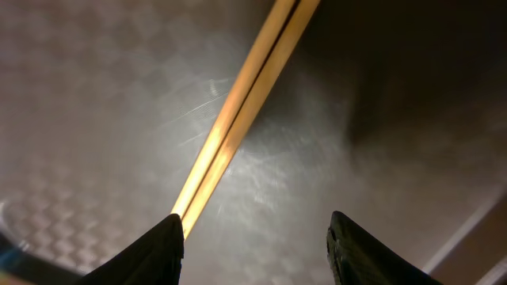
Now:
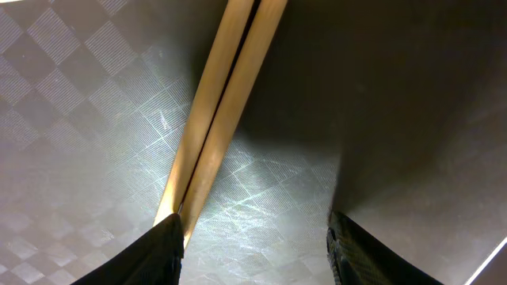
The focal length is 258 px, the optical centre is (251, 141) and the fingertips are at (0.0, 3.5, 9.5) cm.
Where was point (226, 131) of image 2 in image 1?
[257, 101]
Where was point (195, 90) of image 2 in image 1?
[241, 66]
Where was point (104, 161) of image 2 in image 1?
[162, 115]
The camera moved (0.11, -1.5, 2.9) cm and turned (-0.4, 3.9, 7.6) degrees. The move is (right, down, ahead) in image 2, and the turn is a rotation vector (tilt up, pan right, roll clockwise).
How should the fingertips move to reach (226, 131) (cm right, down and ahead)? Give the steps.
Match in image 1: (257, 101)
Lens distortion: small
Corrected for the turn = (257, 101) rotated by (0.4, -3.9, -7.6) degrees = (234, 100)
Parallax in y = 100 − 131 = -31 px
Pixels from centre = 100 − 141 = -41 px
Depth = (focal length × move down − pixels from centre × move ahead) ÷ parallax = (258 × (-1.5) − (-41) × 2.9) ÷ (-31) = (-387 − (-118.9)) ÷ (-31) = -268.1 ÷ (-31) = 8.6 cm
Right of the camera = (x − centre x) × depth ÷ focal length = (226 − 251) × 8.6 ÷ 258 = -0.8 cm
Down from the camera = (y − centre y) × depth ÷ focal length = (131 − 141) × 8.6 ÷ 258 = -0.3 cm
From the fingertips = (right, down, depth) − fingertips = (-0.8, -0.3, 8.6) − (0.0, 3.5, 9.5) = (-0.8, -3.8, -0.9) cm
Between the fingers? no
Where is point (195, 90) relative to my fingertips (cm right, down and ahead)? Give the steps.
Match in image 1: (241, 66)
Lens distortion: small
Corrected for the turn = (241, 66) rotated by (0.4, -3.9, -7.6) degrees = (213, 67)
Parallax in y = 67 − 90 = -23 px
Pixels from centre = 67 − 141 = -74 px
Depth = (focal length × move down − pixels from centre × move ahead) ÷ parallax = (258 × (-1.5) − (-74) × 2.9) ÷ (-23) = (-387 − (-214.6)) ÷ (-23) = -172.4 ÷ (-23) = 7.5 cm
Right of the camera = (x − centre x) × depth ÷ focal length = (195 − 251) × 7.5 ÷ 258 = -1.6 cm
Down from the camera = (y − centre y) × depth ÷ focal length = (90 − 141) × 7.5 ÷ 258 = -1.5 cm
From the fingertips = (right, down, depth) − fingertips = (-1.6, -1.5, 7.5) − (0.0, 3.5, 9.5) = (-1.6, -5.0, -2.0) cm
Between the fingers? no
